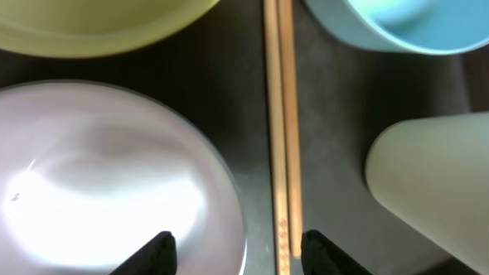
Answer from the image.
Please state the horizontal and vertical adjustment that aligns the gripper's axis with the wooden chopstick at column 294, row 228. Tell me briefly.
Go 0.035 meters right and 0.041 meters down.

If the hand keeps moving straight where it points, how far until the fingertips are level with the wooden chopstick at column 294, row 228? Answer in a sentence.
Ignoring sideways offset, the wooden chopstick at column 294, row 228 is ahead of the fingertips along the gripper's axis by 0.053 meters.

